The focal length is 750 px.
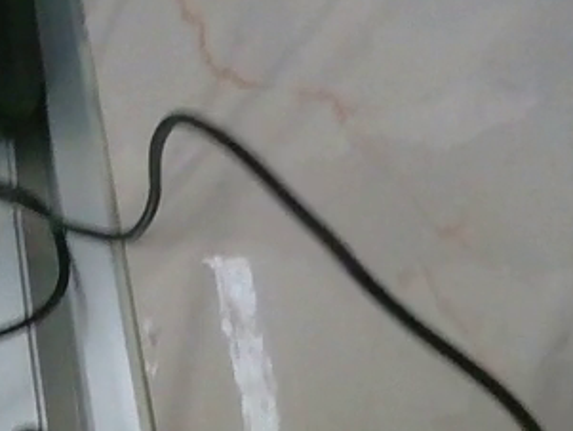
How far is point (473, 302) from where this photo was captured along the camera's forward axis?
0.106m

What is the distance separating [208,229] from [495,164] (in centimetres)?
4.5

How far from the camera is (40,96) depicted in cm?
13.9

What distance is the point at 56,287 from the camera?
12.7 centimetres

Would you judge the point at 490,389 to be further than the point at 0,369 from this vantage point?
No

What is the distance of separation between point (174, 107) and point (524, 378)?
72 millimetres

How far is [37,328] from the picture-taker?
126 millimetres

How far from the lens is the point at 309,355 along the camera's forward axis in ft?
0.363

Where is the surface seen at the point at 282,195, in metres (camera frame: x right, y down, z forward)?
(-0.001, -0.003, 0.119)

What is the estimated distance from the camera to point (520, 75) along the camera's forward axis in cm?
11.4

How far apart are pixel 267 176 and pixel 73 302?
0.129ft

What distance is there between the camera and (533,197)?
108 millimetres

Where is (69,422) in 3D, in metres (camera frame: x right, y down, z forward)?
(-0.035, 0.033, 0.118)

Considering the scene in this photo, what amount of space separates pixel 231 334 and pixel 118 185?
0.112 ft

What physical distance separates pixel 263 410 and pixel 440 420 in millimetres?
26

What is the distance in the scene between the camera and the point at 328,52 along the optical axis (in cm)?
12.4

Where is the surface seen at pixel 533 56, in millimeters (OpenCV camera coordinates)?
(36, -23, 114)

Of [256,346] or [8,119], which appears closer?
[256,346]

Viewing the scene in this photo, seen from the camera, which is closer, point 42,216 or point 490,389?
point 490,389

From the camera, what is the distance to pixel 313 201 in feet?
0.386
